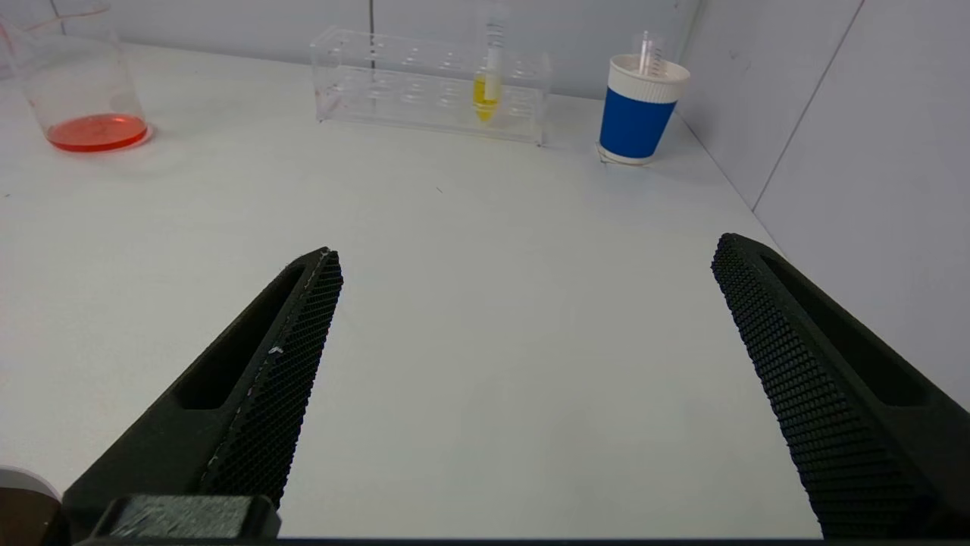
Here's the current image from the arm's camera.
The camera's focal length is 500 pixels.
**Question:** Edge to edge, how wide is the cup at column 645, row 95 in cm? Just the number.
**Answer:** 6.3

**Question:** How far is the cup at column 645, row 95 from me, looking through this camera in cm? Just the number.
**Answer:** 45.9

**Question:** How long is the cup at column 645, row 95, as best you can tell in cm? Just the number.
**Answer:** 9.0

